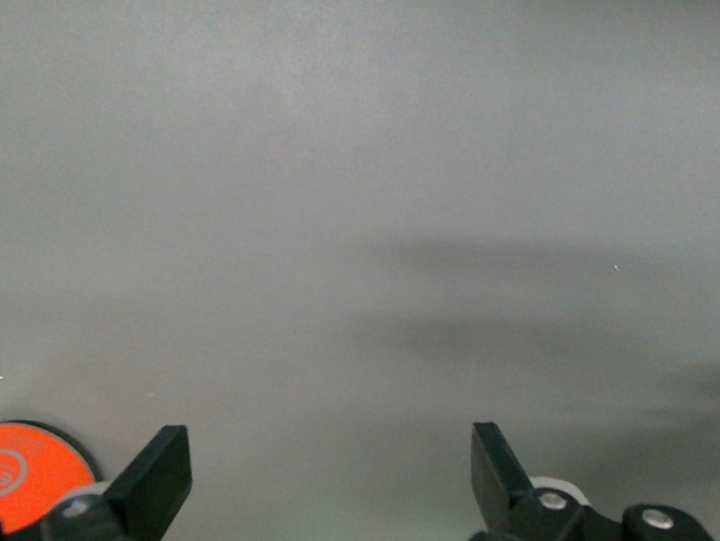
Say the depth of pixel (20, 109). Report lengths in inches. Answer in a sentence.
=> The distance from the camera to pixel (20, 109) is 19.5 inches.
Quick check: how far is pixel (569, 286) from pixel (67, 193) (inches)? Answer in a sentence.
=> Taking depth into account, pixel (569, 286) and pixel (67, 193) are 21.7 inches apart.
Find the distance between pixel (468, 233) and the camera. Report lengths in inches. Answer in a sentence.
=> Relative to the camera, pixel (468, 233) sits at a depth of 20.0 inches.
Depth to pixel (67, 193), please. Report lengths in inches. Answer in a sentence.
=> From the viewpoint of this photo, pixel (67, 193) is 20.4 inches away.
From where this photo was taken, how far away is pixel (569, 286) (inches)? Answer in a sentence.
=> Pixel (569, 286) lies at roughly 20.4 inches from the camera.
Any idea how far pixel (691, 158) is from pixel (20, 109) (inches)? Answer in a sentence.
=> From pixel (691, 158) to pixel (20, 109) it is 26.9 inches.
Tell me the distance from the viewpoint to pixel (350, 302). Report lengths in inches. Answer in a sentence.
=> The depth of pixel (350, 302) is 21.1 inches.
